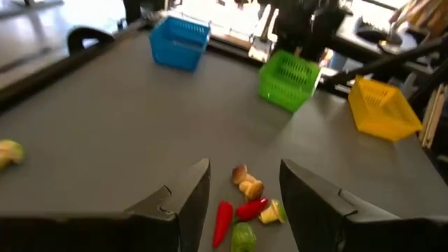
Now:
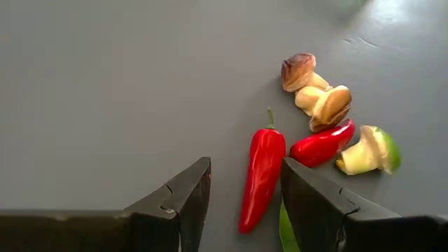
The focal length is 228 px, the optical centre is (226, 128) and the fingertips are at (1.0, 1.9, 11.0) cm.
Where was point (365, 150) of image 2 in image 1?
[271, 211]
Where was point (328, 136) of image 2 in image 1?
[254, 204]
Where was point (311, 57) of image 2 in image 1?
[244, 166]
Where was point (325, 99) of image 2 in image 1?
[250, 187]
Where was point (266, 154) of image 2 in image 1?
[224, 213]
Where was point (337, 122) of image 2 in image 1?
[257, 198]
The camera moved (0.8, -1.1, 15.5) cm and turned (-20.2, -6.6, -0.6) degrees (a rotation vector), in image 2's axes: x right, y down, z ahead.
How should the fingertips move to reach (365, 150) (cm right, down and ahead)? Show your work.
In image 1: (271, 211)
Lens distortion: small
Corrected for the turn = (271, 211) rotated by (20.2, 6.6, 0.6) degrees = (295, 129)
Shift in x = 295 - 365 = -70 px
Pixels from centre = 295 - 226 = 69 px
Depth = (focal length * move right - pixels from centre * move ahead) / shift = (228 * 0.8 - 69 * 15.5) / (-70) = (182.4 - 1069.5) / (-70) = -887.1 / (-70) = 12.7 cm
Right of the camera ≈ 7.9 cm
Down from the camera ≈ 1.3 cm
Offset = (right, down, depth) - fingertips = (7.9, 1.3, 12.7) - (1.0, 1.9, 11.0) = (6.9, -0.6, 1.7) cm
Between the fingers? no
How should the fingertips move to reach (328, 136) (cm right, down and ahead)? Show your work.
In image 1: (254, 204)
Lens distortion: small
Corrected for the turn = (254, 204) rotated by (20.2, 6.6, 0.6) degrees = (279, 122)
Shift in x = 279 - 328 = -49 px
Pixels from centre = 279 - 226 = 53 px
Depth = (focal length * move right - pixels from centre * move ahead) / shift = (228 * 0.8 - 53 * 15.5) / (-49) = (182.4 - 821.5) / (-49) = -639.1 / (-49) = 13.0 cm
Right of the camera = (x - centre x) * depth / focal length = (328 - 226) * 13.0 / 228 = 5.8 cm
Down from the camera = (y - centre y) * depth / focal length = (136 - 128) * 13.0 / 228 = 0.5 cm
Offset = (right, down, depth) - fingertips = (5.8, 0.5, 13.0) - (1.0, 1.9, 11.0) = (4.8, -1.4, 2.0) cm
Between the fingers? no
